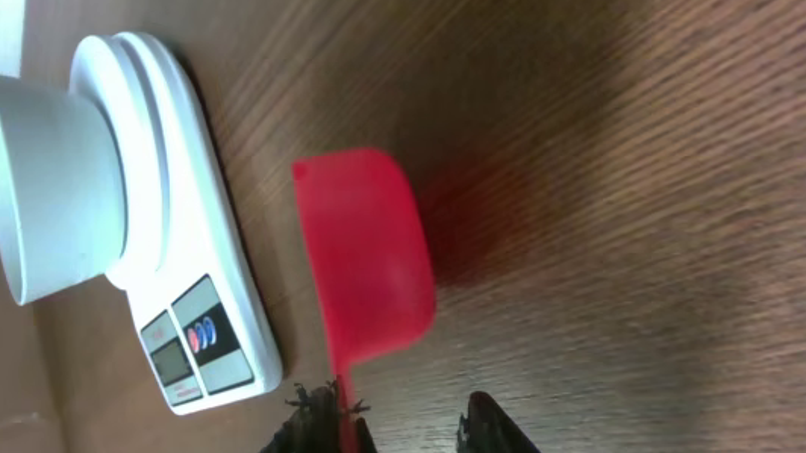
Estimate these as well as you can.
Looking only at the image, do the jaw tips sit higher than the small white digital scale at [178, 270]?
no

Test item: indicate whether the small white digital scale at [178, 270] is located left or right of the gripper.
left

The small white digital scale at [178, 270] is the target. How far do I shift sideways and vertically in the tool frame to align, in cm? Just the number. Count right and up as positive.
[-12.1, -5.5]

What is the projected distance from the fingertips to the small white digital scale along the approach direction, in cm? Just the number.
15.6

